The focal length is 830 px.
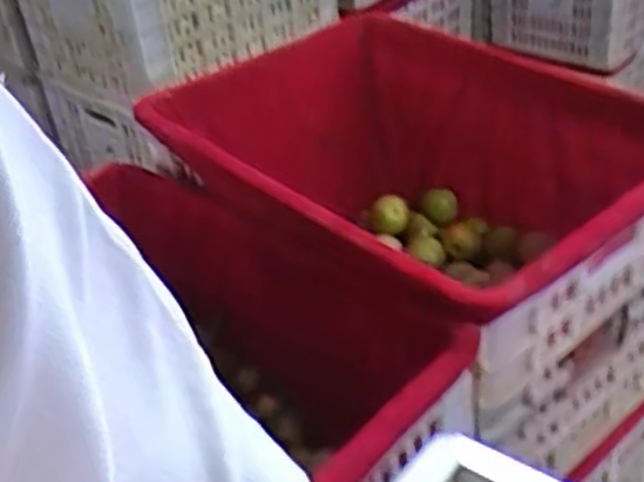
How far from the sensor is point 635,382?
0.814 metres

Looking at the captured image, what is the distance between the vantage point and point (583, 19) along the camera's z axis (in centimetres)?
180.0

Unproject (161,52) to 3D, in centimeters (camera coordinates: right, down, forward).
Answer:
(-25.4, -29.9, 132.0)

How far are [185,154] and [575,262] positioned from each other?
0.353m

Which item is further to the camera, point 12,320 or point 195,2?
point 195,2

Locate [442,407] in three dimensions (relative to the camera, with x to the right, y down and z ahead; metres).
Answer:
(0.078, 0.107, 0.531)

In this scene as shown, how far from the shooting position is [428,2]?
1823 mm

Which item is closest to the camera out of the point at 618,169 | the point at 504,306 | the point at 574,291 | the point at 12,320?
the point at 12,320

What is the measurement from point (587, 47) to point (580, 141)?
1.307 m

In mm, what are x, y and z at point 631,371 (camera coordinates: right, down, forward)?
(292, 123, 775)

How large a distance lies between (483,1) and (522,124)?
123.4 centimetres

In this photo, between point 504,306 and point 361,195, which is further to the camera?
point 361,195

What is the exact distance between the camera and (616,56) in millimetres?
1994

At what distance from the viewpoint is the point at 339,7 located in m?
1.558

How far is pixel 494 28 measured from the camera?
6.460 feet

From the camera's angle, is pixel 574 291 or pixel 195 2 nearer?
pixel 574 291

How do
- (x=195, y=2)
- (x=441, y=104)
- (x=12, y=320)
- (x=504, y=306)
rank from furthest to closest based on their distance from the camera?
(x=195, y=2), (x=441, y=104), (x=504, y=306), (x=12, y=320)

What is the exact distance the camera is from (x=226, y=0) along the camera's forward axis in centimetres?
141.1

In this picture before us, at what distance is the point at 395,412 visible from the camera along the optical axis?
0.515 m

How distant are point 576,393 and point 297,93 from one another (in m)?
0.432

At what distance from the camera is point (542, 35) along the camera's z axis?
1954 mm

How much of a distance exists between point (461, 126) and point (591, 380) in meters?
0.313

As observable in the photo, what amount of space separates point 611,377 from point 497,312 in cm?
25.5
